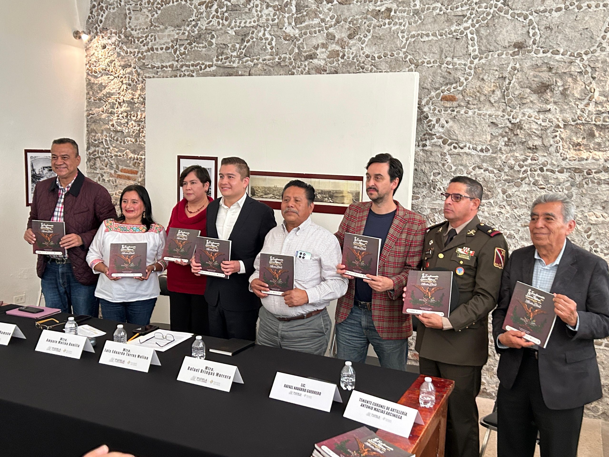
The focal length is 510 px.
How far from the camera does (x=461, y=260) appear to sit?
8.81ft

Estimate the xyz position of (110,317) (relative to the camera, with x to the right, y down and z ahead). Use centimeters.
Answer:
(-137, 63, 359)

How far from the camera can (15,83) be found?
5.12 meters

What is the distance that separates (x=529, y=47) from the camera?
4008mm

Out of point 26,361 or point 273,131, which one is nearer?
point 26,361

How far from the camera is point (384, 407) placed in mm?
1898

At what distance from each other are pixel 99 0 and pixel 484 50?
425cm

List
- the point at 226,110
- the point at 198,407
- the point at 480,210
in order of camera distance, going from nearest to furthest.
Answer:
the point at 198,407, the point at 480,210, the point at 226,110

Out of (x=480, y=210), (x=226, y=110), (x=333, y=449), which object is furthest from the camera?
(x=226, y=110)

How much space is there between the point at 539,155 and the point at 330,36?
2119 mm

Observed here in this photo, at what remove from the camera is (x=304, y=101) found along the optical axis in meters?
4.71

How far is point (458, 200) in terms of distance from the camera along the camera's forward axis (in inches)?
106

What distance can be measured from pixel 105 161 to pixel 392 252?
4.16 metres

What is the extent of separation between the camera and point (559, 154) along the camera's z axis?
399cm

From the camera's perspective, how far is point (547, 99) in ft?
13.1

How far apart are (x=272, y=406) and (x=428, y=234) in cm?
145

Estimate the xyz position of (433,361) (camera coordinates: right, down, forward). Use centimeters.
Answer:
(71, 73, 281)

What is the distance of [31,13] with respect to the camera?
522 centimetres

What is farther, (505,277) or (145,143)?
(145,143)

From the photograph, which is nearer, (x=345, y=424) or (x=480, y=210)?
(x=345, y=424)

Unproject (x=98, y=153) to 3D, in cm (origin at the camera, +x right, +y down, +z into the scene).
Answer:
(-242, -88, 598)

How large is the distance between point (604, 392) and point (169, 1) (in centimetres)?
546

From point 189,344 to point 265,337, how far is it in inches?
23.0
